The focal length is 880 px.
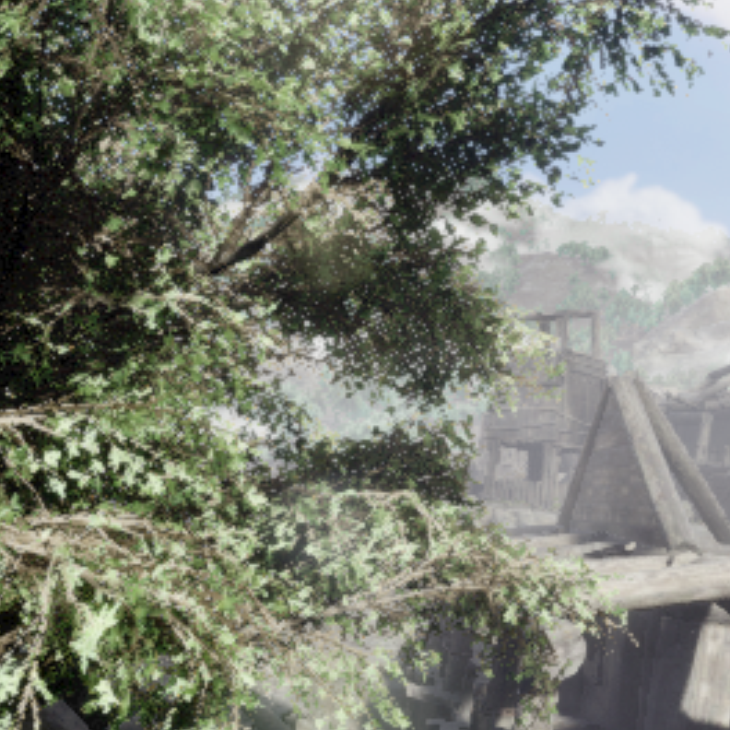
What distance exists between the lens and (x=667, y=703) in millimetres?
11778

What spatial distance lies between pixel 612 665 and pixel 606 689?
44 centimetres

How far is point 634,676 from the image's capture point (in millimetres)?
13879

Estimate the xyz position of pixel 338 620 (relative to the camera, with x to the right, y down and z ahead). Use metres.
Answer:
(-0.24, 2.17, 7.49)

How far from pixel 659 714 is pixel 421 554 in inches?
220

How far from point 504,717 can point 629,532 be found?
449cm

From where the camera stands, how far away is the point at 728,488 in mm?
38224

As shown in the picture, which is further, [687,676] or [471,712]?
[471,712]

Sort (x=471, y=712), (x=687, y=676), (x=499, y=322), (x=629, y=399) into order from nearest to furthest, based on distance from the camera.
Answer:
(x=499, y=322) → (x=687, y=676) → (x=471, y=712) → (x=629, y=399)

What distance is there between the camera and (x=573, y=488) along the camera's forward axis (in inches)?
784

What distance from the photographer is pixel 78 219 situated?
4.59 metres

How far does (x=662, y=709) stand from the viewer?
11.8 meters

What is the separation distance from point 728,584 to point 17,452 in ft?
29.3

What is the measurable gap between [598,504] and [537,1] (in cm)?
1385

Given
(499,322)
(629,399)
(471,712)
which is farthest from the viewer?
(629,399)

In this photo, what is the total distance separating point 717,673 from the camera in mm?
11943

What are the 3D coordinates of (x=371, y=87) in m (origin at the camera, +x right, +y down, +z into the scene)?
(0.03, -1.69, 5.40)

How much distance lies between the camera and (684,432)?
140 feet

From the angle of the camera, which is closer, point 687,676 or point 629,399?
point 687,676

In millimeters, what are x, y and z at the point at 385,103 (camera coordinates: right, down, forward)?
(126, -1768, 6010)

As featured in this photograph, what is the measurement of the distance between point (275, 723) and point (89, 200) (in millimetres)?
16113

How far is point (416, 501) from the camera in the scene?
8.12 meters
